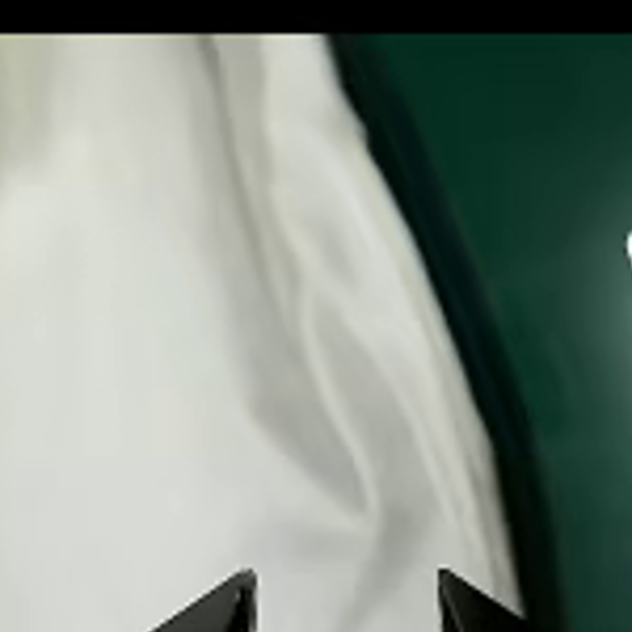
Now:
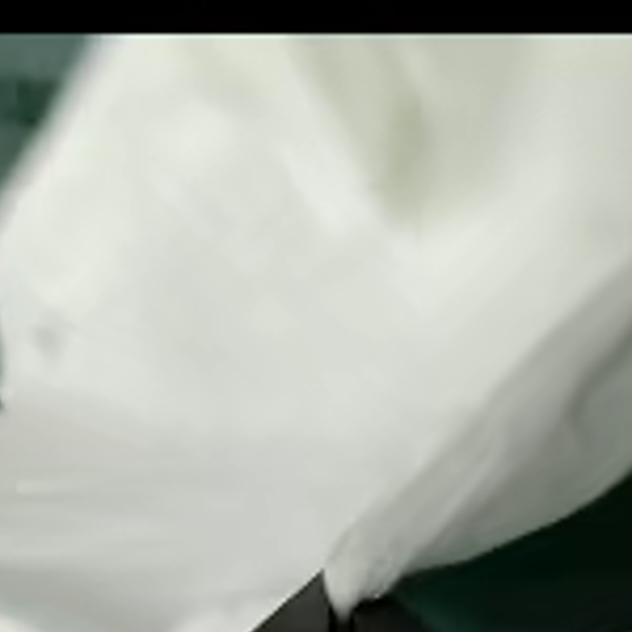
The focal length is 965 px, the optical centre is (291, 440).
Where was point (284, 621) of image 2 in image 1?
on the gripper
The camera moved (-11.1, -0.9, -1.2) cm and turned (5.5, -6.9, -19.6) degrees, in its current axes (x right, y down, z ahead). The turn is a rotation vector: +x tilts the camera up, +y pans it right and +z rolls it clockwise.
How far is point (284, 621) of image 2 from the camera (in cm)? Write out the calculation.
Match in image 1: it moves with the camera, so can't triangulate
Depth ≈ 14.1 cm
